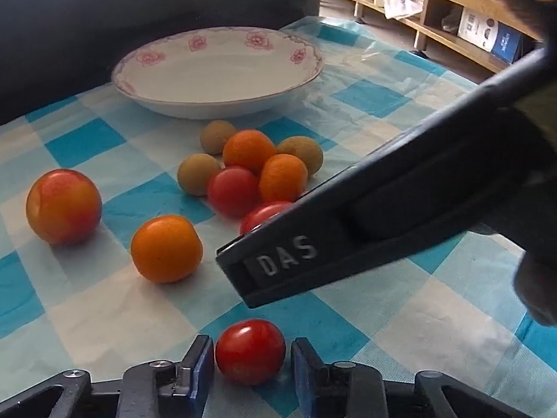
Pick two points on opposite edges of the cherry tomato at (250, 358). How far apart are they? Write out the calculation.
True span ≈ 2.6 cm
Endpoints: (250, 319), (250, 385)
Span in pixels = 385 − 319 = 66 px
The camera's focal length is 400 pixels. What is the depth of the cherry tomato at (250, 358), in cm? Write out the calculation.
Distance from the camera = focal length × true span ÷ span in pixels = 400 × 2.6 ÷ 66 = 15.8 cm
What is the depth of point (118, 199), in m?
0.240
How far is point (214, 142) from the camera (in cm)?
25.8
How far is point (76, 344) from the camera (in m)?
0.169
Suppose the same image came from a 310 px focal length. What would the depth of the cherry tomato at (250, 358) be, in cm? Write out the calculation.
Distance from the camera = focal length × true span ÷ span in pixels = 310 × 2.6 ÷ 66 = 12.2 cm
